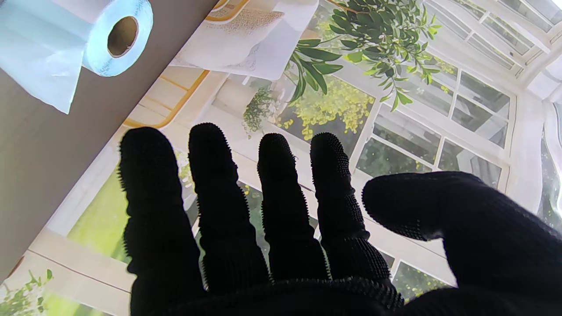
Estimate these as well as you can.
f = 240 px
How far apart, point to point, are point (x=512, y=180) and point (x=119, y=298)?
A) 855 millimeters
B) 3104 millimeters
C) 1629 millimeters
D) 5916 millimeters
A)
How much distance separates the camera from point (x=119, y=298)?
A) 404 millimeters
B) 252 millimeters
A)
From the camera, how far is point (x=339, y=252)?
A) 46 millimeters
B) 97 millimeters
B)
How much distance separates the camera from point (x=398, y=268)?
A) 331 millimeters
B) 727 millimeters
C) 490 millimeters
C)
What distance separates point (x=76, y=115) from the camera?
A) 110 millimeters
B) 65 millimeters
C) 321 millimeters
D) 188 millimeters
C)
Where along the depth axis is point (x=281, y=77), counting from the camera?
A) 271 millimeters
B) 517 millimeters
B)
Can you measure point (x=281, y=77) to point (x=398, y=268)?
A) 46 millimeters
B) 467 millimeters
C) 100 millimeters
D) 216 millimeters
B)
